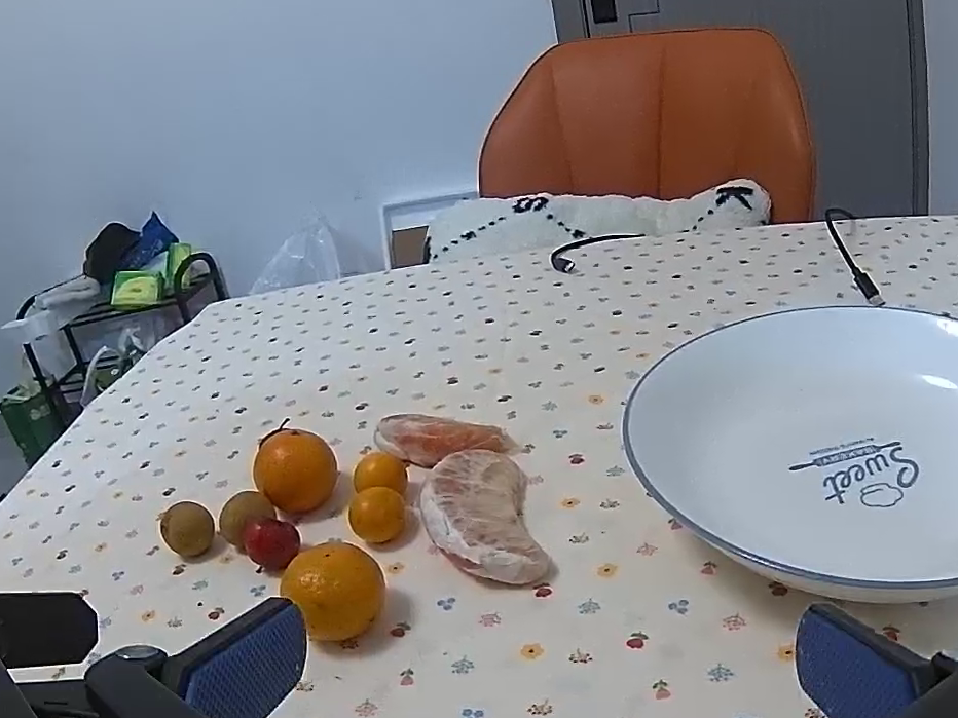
The flower-print cloth near (x=636, y=684), compared to the small orange near (x=379, y=507), appears on the right side in the image.
The white plate near (x=859, y=452) sits, compared with the small orange near (x=379, y=507), to the right in the photo.
In the photo, the white plate near (x=859, y=452) appears, relative to the peeled pomelo segment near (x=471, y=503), more to the right.
The way the peeled pomelo segment must go, vertically in the frame, to land at the flower-print cloth near (x=636, y=684) is down.
